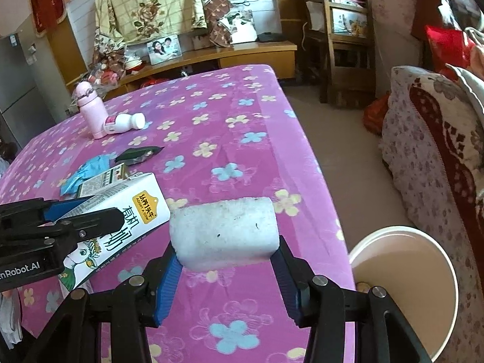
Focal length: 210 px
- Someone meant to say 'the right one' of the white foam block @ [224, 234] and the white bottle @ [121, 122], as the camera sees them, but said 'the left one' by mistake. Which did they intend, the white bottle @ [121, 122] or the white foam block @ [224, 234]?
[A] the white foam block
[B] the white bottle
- [A] the white foam block
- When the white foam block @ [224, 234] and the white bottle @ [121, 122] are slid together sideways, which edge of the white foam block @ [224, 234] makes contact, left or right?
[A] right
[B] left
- [B] left
